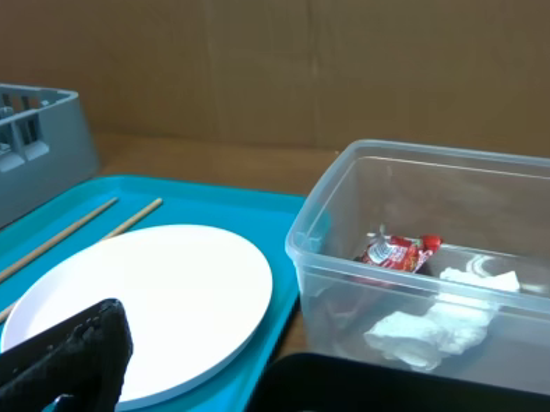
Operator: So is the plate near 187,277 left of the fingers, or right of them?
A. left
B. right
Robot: A.
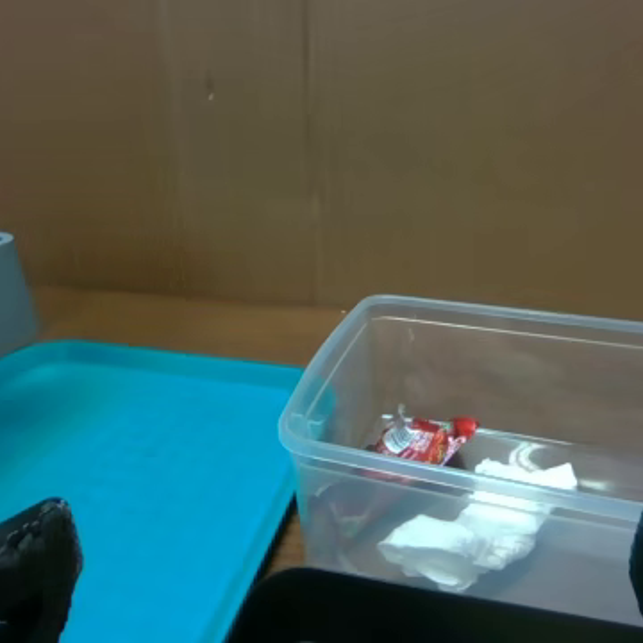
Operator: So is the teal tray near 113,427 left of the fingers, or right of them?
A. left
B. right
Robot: A.
